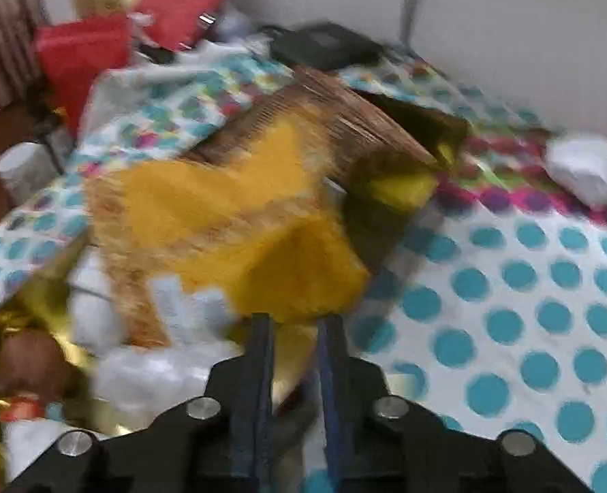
Q1. How far does point (289, 427) lie from the point of view of this shot? Tell me briefly.
A1. Depth: 190 mm.

Q2. Q: distance between point (431, 255) and point (487, 248)? Tell me briefly.
A2. roughly 39 mm

Q3. Which of the two, point (431, 255) or point (405, 453), is further from the camera? Tell me briefly.
A3. It would be point (431, 255).

Q4. Can you tell if point (53, 67) is more than 200 mm away from the camera?
A4. yes

Q5. So how far away from us is point (172, 362) in this picture? Tell me briefly.
A5. Approximately 175 mm.

Q6. I'd like the distance from the camera to point (487, 248). Tell me briefly.
A6. Approximately 256 mm.

Q7. How far is point (204, 413) from where the picture was taken? Tell me briefly.
A7. I'd estimate 80 mm.

